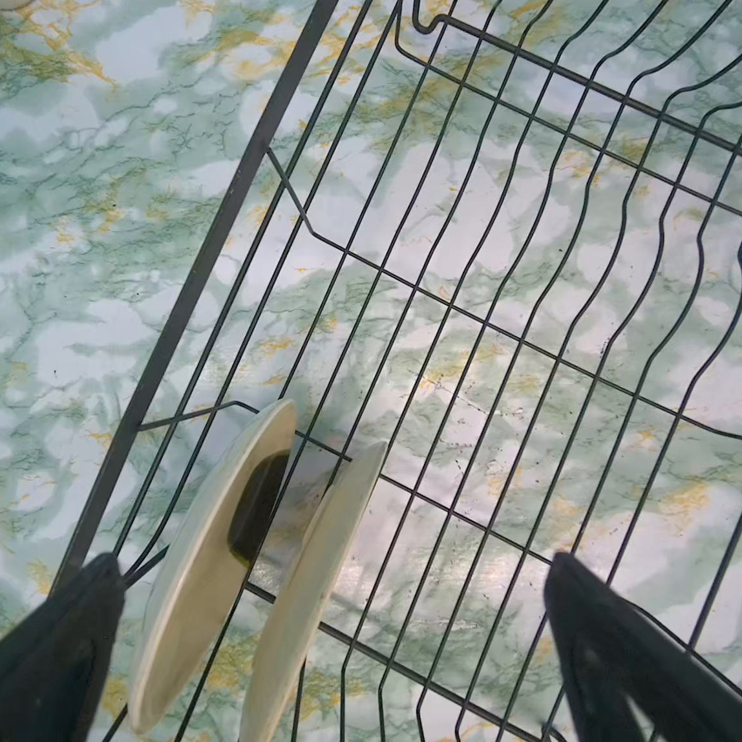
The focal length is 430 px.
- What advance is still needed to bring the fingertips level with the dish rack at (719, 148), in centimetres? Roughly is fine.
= 27
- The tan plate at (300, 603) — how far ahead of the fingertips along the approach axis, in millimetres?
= 44
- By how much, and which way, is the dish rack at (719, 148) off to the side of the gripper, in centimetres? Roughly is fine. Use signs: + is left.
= -28
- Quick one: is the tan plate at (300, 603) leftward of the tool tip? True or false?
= true
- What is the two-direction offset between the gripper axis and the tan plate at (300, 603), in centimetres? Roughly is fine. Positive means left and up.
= 1, -8
